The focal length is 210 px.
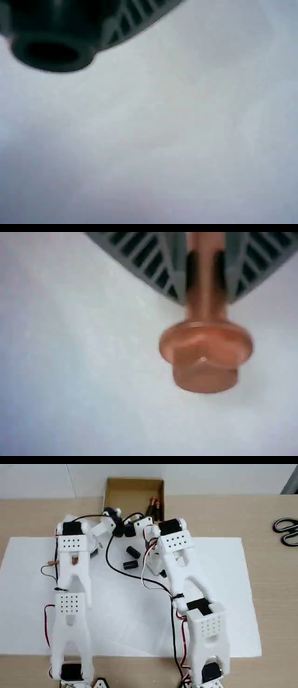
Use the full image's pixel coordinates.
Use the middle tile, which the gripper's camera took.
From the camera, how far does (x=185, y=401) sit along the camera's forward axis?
154 millimetres

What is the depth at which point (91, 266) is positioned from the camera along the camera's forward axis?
0.134 meters

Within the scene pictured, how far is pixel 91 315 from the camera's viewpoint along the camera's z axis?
0.145m

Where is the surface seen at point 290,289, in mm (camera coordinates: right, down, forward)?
(80, -31, 119)

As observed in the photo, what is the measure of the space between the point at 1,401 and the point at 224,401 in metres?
0.182

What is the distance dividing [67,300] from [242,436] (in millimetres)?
158

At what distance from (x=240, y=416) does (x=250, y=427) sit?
1.2 centimetres

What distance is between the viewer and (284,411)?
0.144m

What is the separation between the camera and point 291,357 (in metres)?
0.131

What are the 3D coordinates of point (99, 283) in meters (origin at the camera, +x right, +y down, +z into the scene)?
(-0.032, -0.039, 0.137)

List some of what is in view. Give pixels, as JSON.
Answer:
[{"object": "copper bolt", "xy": [204, 353]}]

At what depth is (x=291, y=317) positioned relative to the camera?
0.124 metres

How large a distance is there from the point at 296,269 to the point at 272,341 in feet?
0.139

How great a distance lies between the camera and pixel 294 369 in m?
0.133

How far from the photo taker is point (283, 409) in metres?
0.144
